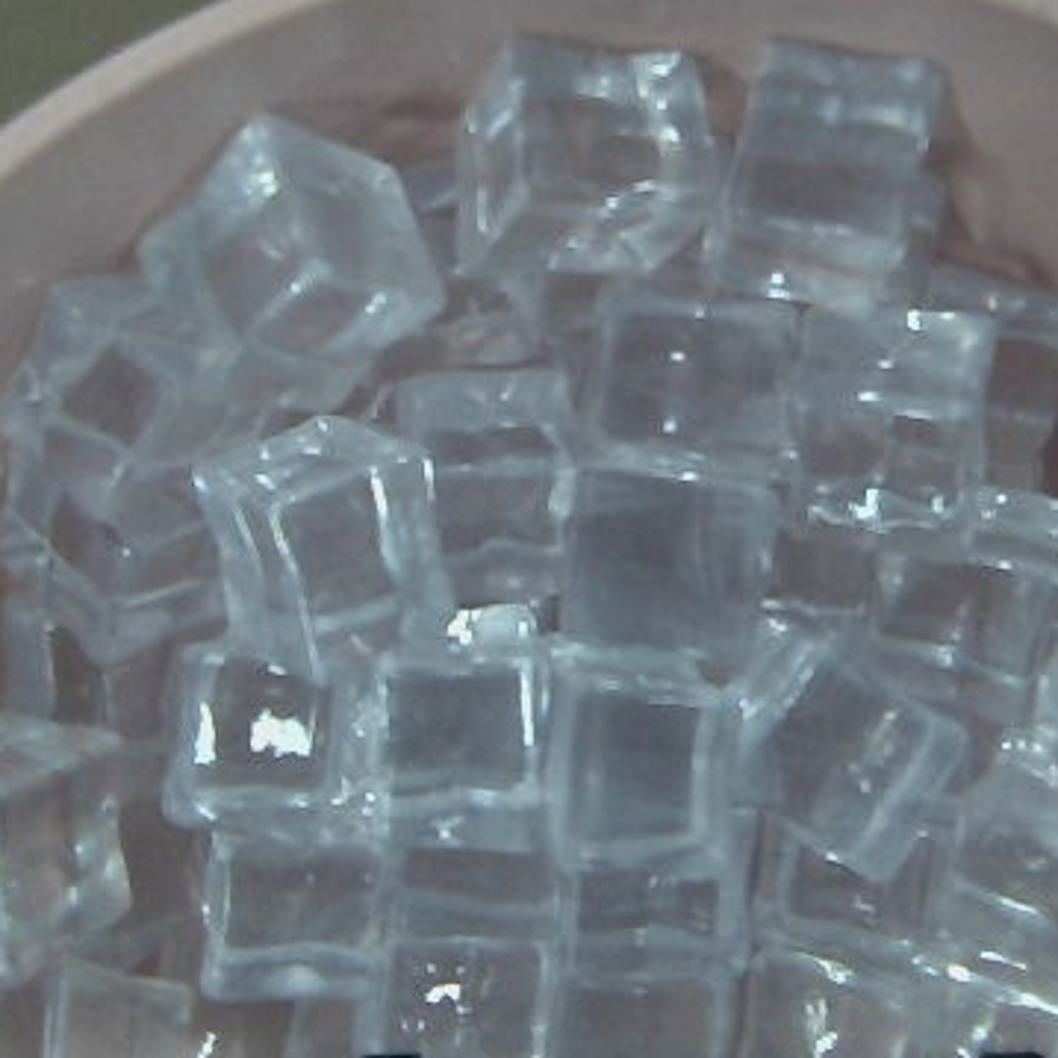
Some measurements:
the ice at <584, 145> width, estimated (cm) = 3
the ice at <584, 145> distance from lens (cm) = 15
